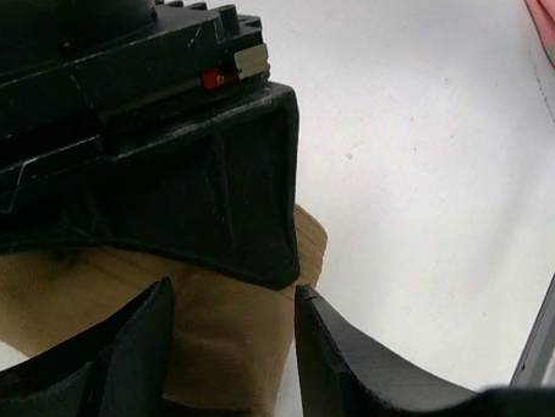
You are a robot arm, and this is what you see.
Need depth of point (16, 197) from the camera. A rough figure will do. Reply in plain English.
The picture puts point (16, 197) at a depth of 10 centimetres.

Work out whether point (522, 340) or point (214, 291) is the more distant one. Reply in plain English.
In terms of distance to the camera, between point (522, 340) and point (214, 291) the larger belongs to point (522, 340).

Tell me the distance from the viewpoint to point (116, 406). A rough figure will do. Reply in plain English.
From the lens, point (116, 406) is about 9 centimetres away.

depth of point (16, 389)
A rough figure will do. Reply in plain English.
Point (16, 389) has a depth from the camera of 6 centimetres.

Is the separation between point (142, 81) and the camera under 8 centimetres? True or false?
False

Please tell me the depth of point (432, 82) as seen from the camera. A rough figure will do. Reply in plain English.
The range from the camera to point (432, 82) is 30 centimetres.

